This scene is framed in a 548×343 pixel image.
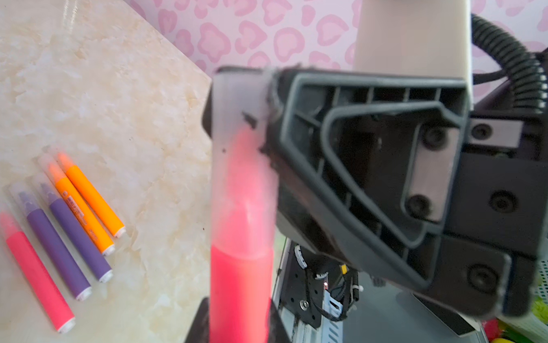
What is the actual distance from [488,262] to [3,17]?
59.3cm

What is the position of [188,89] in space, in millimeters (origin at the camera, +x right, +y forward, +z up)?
(-186, 554, 164)

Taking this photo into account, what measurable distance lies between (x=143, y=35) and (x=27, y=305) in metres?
0.525

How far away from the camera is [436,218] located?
3.75 inches

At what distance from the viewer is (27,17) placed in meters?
0.380

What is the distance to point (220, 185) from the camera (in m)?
0.056

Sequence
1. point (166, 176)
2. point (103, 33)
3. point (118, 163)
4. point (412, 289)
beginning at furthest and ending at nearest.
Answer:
point (103, 33), point (166, 176), point (118, 163), point (412, 289)

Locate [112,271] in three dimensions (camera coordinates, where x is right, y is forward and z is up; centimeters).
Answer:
(-17.7, 28.2, -10.2)

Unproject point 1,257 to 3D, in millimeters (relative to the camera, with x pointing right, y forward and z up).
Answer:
(-253, 223, -75)

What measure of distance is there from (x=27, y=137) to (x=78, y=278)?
7.02 inches

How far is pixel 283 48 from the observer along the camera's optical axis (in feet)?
2.086

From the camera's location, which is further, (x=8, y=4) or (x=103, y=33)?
(x=103, y=33)

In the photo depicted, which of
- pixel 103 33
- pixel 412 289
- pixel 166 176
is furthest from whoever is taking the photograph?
pixel 103 33

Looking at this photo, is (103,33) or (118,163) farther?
(103,33)

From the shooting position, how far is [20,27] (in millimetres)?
361

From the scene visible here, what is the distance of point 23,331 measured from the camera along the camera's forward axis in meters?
0.211

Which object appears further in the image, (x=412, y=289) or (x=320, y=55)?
(x=320, y=55)

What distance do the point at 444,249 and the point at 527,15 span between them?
647 mm

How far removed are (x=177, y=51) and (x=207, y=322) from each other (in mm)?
649

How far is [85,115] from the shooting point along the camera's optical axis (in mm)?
357

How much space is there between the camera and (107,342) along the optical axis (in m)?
0.248

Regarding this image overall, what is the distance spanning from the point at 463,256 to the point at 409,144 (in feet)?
0.115

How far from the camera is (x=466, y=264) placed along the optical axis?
9.4 centimetres
